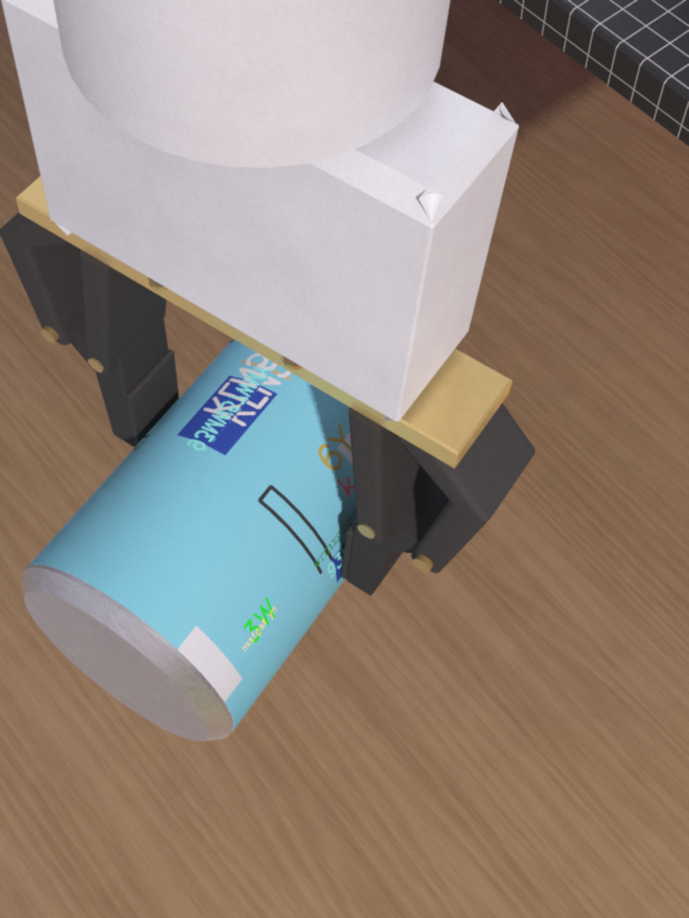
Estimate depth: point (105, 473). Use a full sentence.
Relative to the camera, point (105, 473) sits at a depth of 155.4 cm.

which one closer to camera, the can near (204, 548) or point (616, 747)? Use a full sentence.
Comparing the can near (204, 548) with point (616, 747), the nearer to the camera is the can near (204, 548).

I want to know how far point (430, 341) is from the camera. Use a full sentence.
The distance between the lens and point (430, 341) is 21.8 cm.

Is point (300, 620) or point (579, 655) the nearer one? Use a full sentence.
The nearer to the camera, of point (300, 620) and point (579, 655), is point (300, 620).

